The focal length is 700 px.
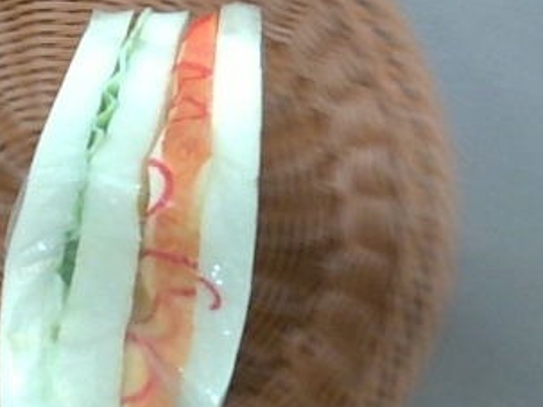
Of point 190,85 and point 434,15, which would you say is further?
point 434,15

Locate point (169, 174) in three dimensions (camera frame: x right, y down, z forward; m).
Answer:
(-0.022, -0.006, 0.150)

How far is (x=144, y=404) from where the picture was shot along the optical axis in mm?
123

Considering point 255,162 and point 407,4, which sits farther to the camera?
point 407,4

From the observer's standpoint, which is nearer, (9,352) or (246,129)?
(9,352)

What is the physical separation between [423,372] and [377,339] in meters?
0.067

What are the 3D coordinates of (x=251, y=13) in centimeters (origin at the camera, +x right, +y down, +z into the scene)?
(-0.6, -5.0, 18.6)

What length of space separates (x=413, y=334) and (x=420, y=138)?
0.068 metres

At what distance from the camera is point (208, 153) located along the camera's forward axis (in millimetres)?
154

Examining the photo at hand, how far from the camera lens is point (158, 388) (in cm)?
12.5

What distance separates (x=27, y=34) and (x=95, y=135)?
0.517 feet

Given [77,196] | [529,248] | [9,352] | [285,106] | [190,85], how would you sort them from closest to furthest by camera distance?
[9,352]
[77,196]
[190,85]
[285,106]
[529,248]

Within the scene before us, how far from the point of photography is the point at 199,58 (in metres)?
0.171

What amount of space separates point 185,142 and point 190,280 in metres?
0.034

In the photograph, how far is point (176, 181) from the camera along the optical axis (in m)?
0.149

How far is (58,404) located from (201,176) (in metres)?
0.057

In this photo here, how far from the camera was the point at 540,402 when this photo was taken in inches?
12.47

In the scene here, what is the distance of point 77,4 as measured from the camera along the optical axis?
28.5cm

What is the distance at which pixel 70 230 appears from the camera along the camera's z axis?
0.140 meters

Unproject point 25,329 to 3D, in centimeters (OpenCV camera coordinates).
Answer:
(-4.7, 2.4, 12.6)

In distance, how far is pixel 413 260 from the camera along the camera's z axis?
25.2cm

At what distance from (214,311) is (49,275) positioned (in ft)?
0.110

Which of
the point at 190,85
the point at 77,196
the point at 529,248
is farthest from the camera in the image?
the point at 529,248
